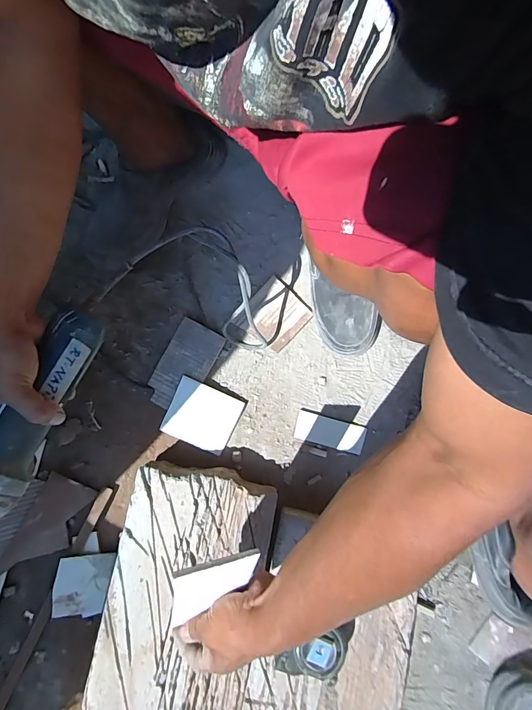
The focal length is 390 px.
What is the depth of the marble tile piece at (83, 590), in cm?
57.4
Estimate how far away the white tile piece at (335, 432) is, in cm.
62.3
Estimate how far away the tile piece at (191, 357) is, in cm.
62.9
